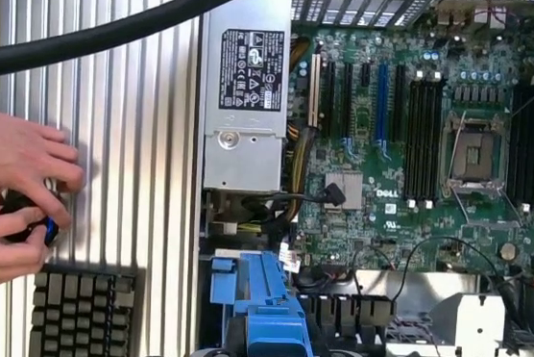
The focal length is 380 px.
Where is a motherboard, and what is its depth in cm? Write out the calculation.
Position in the image: (429, 114)
Edge pixels: (414, 248), (423, 27)
Size in pixels = √((423 − 414)² + (248 − 27)²) = 221 px
True size ≈ 26.3 cm
Depth = focal length × true size ÷ size in pixels = 380 × 26.3 ÷ 221 = 45.2 cm
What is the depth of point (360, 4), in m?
0.397
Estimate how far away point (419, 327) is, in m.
0.435
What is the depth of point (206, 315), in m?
0.368
